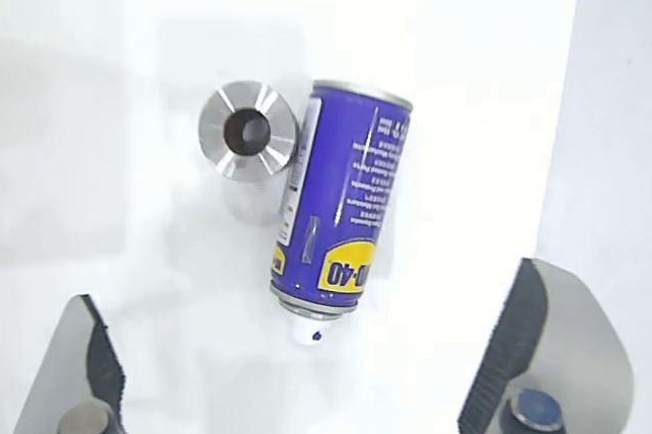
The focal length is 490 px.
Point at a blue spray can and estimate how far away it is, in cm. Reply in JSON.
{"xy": [351, 139], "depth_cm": 19.7}
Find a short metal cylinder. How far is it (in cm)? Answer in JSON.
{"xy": [247, 128], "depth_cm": 19.5}
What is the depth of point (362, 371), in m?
0.268
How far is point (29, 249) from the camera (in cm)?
25.6
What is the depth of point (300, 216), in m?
0.206
